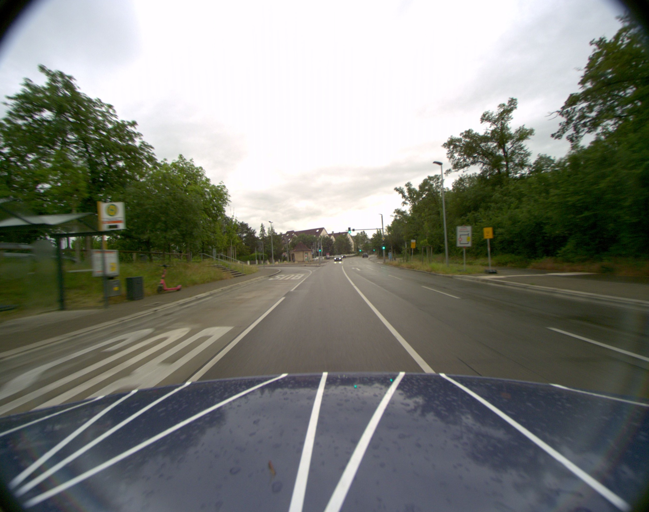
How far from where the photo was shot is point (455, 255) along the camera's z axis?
26767mm

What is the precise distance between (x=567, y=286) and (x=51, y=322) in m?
16.5

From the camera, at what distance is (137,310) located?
281 inches

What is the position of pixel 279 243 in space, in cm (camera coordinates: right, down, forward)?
(-1516, -507, 7474)

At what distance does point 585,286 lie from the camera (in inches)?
326

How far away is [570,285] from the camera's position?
8.64m

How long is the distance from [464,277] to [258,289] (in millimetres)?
11200

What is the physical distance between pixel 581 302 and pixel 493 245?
692 inches

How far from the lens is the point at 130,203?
13.7 m

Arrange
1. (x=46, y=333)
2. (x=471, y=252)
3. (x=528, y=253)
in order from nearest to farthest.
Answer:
(x=46, y=333) < (x=528, y=253) < (x=471, y=252)

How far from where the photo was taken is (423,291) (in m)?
9.57

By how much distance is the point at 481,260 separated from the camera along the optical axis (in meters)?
20.7

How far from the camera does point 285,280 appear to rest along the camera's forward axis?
15.8m

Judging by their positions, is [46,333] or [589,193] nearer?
[46,333]

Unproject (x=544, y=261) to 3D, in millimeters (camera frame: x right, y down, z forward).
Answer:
(13696, 173, 14244)

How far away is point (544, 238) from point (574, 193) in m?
7.46

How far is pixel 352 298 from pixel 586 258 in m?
13.9

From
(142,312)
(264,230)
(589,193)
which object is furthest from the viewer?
(264,230)

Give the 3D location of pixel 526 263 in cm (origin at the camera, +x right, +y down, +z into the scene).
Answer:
(1545, 35, 1753)

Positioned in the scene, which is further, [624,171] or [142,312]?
[624,171]

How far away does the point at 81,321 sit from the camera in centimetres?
604

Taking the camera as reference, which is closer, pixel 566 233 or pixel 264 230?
pixel 566 233

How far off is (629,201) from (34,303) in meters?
21.5
